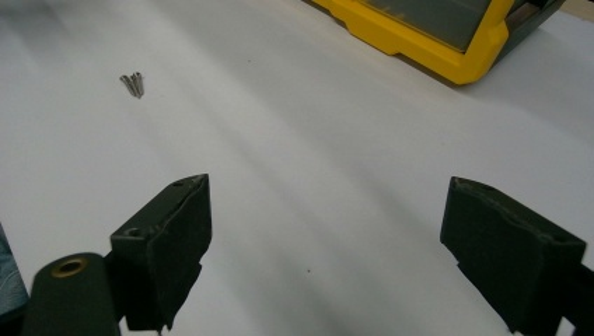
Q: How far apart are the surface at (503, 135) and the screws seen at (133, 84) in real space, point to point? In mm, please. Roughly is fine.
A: roughly 306 mm
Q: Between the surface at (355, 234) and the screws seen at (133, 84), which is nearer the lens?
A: the surface at (355, 234)
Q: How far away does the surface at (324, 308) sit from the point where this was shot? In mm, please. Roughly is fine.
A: roughly 161 mm
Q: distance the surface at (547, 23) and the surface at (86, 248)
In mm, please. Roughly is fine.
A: roughly 441 mm
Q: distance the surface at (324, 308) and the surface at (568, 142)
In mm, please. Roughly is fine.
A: roughly 210 mm
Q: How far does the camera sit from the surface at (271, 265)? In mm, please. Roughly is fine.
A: roughly 176 mm
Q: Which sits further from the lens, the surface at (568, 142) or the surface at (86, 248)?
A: the surface at (568, 142)
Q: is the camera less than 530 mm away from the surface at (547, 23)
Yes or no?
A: yes
